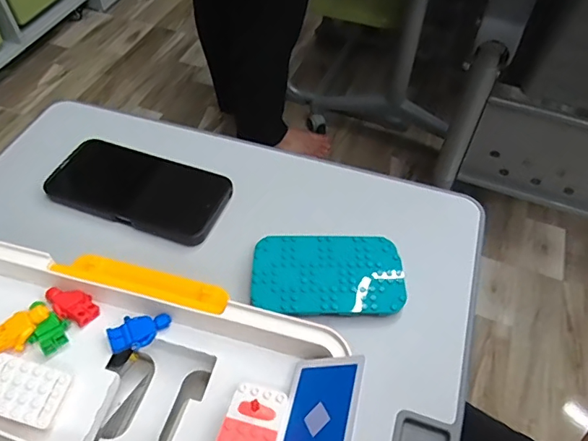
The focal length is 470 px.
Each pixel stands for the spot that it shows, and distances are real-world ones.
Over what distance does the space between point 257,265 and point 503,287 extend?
0.894 metres

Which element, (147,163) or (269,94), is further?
(269,94)

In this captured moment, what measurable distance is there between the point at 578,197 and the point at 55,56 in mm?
1654

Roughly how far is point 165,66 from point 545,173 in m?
1.225

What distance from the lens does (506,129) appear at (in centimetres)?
90.7

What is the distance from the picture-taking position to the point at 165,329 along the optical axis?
31.4cm

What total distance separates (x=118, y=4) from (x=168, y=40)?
30.5 centimetres

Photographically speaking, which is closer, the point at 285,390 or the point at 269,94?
the point at 285,390

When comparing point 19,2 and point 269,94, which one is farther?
point 19,2

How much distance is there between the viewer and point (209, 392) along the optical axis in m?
0.297

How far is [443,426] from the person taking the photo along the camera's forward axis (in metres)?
0.338

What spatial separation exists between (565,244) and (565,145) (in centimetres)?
39.6

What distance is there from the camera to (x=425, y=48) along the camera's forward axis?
161.1 centimetres

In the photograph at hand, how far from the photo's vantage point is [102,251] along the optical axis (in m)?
0.424

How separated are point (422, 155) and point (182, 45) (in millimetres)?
929

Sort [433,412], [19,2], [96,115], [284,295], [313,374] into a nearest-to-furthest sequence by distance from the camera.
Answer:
[313,374] → [433,412] → [284,295] → [96,115] → [19,2]

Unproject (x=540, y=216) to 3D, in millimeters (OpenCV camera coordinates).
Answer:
(634, -10, 1216)

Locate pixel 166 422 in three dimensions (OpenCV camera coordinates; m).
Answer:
(-0.082, 0.130, 0.305)

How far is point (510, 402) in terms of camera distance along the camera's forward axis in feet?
3.111

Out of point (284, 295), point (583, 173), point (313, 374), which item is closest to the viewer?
point (313, 374)

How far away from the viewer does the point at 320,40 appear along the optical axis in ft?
5.488

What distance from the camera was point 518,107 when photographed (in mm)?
856

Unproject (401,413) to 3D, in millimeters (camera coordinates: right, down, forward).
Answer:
(78, 140, 344)
